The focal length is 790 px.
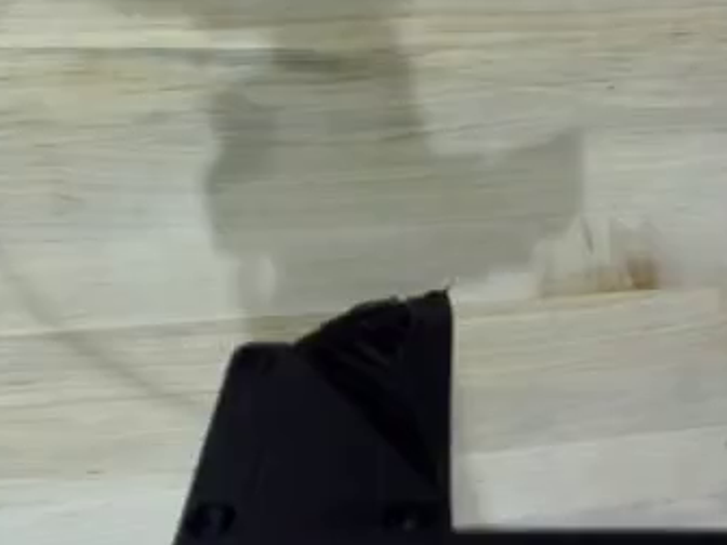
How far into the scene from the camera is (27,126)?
39.6 cm

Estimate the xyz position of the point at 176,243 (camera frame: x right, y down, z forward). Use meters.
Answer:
(-0.094, -0.015, 0.416)

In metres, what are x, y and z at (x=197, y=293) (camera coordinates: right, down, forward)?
(-0.085, 0.010, 0.423)

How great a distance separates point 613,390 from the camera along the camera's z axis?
18.34 inches

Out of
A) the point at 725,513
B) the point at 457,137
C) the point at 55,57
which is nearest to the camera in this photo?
the point at 55,57

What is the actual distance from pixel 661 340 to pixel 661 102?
5.60 inches

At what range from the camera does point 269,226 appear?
1.377 feet

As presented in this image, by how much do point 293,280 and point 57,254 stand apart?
0.380 feet

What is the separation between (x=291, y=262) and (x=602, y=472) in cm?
23.2

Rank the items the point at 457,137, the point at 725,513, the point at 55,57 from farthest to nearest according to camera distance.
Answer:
1. the point at 725,513
2. the point at 457,137
3. the point at 55,57

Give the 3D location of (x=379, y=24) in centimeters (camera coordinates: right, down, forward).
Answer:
(0.9, -12.7, 40.3)

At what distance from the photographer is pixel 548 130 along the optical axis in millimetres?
426

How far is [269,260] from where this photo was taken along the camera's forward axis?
0.424 metres

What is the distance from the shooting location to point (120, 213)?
1.344 feet

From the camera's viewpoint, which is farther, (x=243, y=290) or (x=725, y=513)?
(x=725, y=513)

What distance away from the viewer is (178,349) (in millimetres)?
429

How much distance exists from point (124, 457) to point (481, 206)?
0.767 feet

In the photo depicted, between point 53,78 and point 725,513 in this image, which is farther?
point 725,513

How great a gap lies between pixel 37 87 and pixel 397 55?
0.174m

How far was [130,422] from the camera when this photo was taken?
1.426ft

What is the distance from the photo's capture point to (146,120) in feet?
1.317

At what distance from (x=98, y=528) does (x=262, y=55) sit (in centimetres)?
26.7

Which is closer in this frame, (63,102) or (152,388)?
(63,102)
